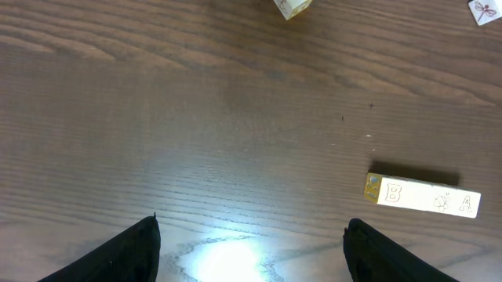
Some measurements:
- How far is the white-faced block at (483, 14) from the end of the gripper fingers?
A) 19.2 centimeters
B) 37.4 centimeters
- B) 37.4 centimeters
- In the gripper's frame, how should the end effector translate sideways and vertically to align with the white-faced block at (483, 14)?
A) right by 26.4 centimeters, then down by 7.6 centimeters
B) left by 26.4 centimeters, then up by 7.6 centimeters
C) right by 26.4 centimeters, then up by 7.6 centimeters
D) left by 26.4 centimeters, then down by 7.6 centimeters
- C) right by 26.4 centimeters, then up by 7.6 centimeters
